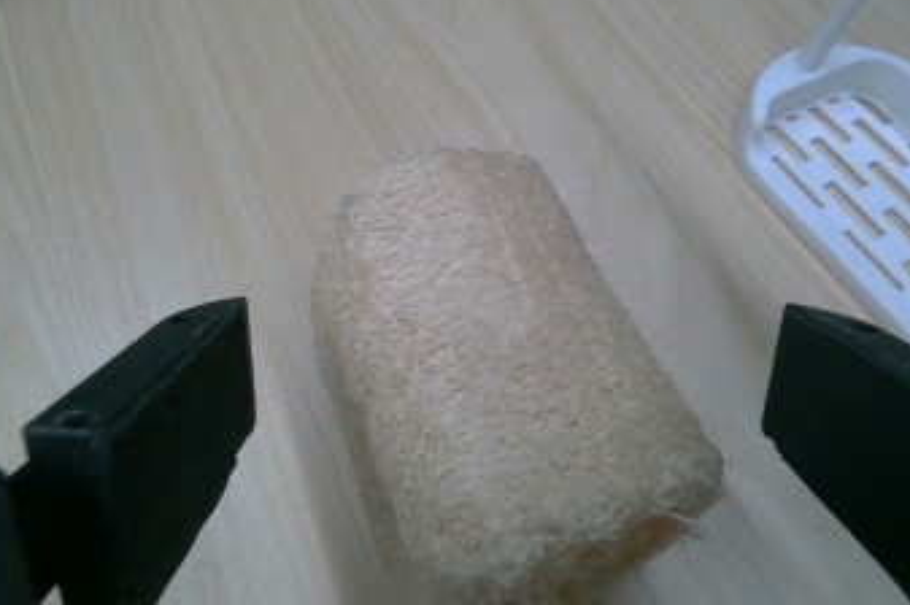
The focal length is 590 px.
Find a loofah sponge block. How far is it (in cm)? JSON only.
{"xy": [541, 463], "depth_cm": 8.7}
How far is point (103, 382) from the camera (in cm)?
6.5
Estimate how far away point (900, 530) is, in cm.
6.6
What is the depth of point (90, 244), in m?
0.177
